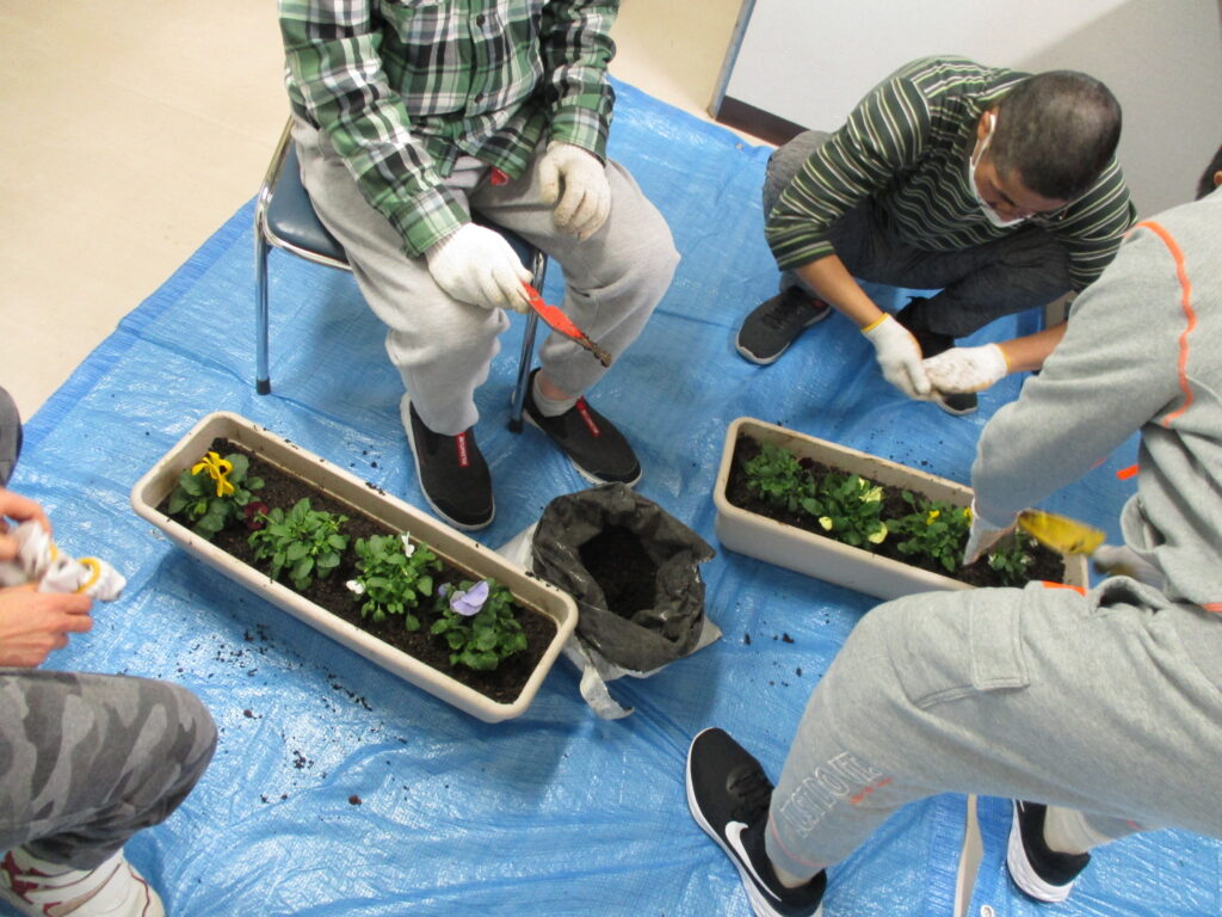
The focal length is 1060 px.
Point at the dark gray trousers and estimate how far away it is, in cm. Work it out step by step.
Position in the image: (918, 268)
Edge pixels: (764, 195), (1048, 302)
Size in pixels = sqrt((1048 - 764)^2 + (302 - 195)^2) = 303 px
Physical size ≈ 51.9 cm
Distance from the camera = focal length * physical size / size in pixels = 1060 * 51.9 / 303 = 181.6 cm
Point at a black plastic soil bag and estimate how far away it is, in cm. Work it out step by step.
Position in the image: (665, 570)
Edge pixels: (565, 494), (687, 653)
Size in pixels = sqrt((687 - 565)^2 + (653 - 494)^2) = 200 px
Physical size ≈ 28.9 cm
Distance from the camera = focal length * physical size / size in pixels = 1060 * 28.9 / 200 = 153.2 cm
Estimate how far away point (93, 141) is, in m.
2.034
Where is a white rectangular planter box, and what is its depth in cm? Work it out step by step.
Position in the image: (376, 511)
Edge pixels: (164, 456), (553, 662)
Size in pixels = sqrt((553 - 164)^2 + (662 - 456)^2) = 440 px
Physical size ≈ 61.8 cm
Distance from the camera = focal length * physical size / size in pixels = 1060 * 61.8 / 440 = 148.9 cm
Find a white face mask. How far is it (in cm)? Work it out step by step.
Position in the image: (976, 191)
Edge pixels: (993, 116), (999, 227)
Size in pixels = sqrt((999 - 993)^2 + (227 - 116)^2) = 111 px
Physical size ≈ 16.2 cm
Distance from the camera = focal length * physical size / size in pixels = 1060 * 16.2 / 111 = 154.7 cm
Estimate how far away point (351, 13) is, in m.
1.271
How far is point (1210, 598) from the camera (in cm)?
100.1
